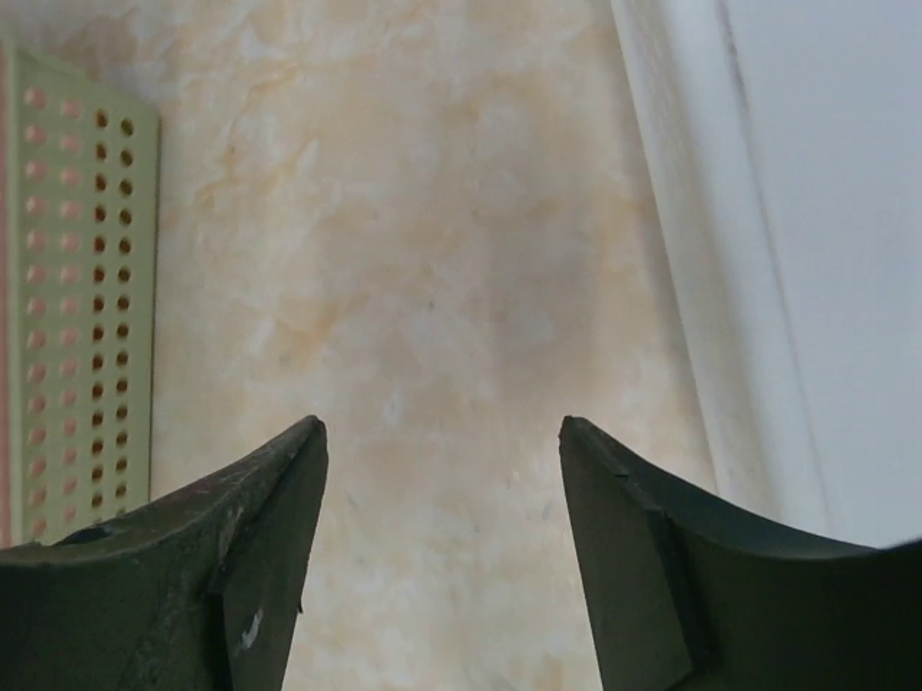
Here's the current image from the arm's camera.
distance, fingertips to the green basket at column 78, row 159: 232 mm
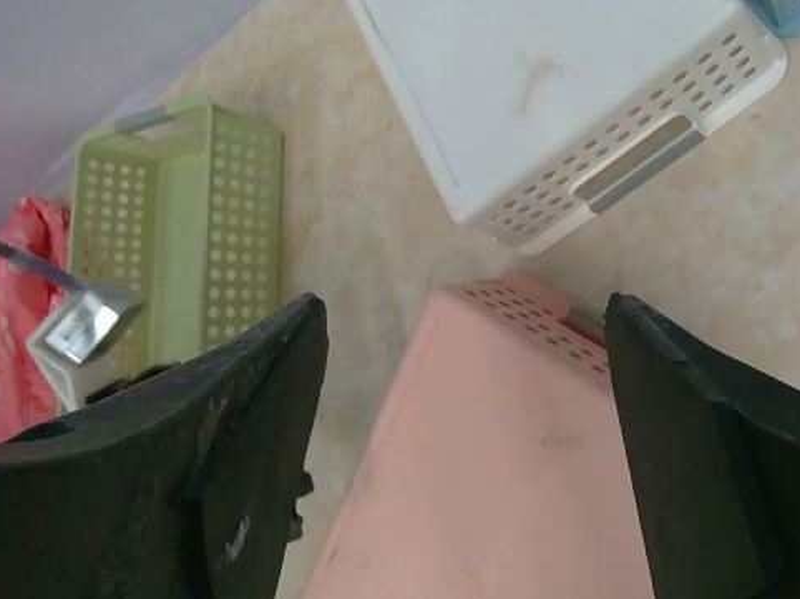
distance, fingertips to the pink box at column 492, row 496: 232 mm
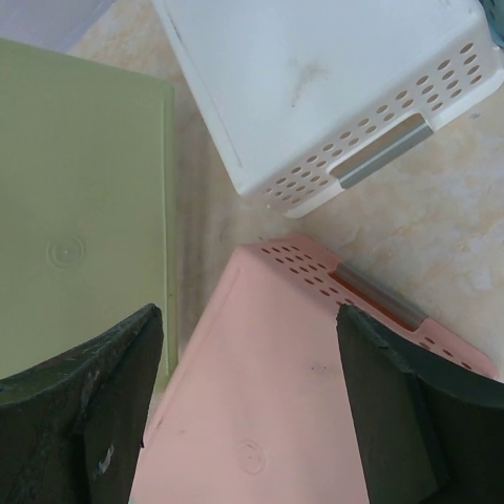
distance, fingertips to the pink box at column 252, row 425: 192 mm
